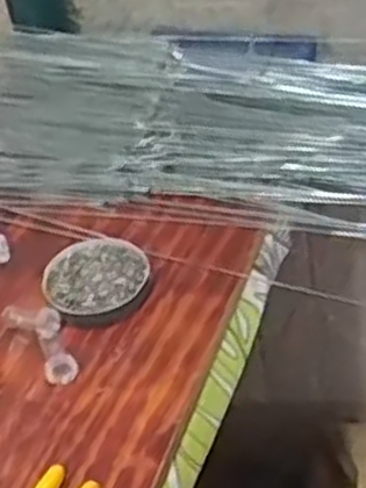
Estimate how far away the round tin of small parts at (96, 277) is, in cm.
69.0
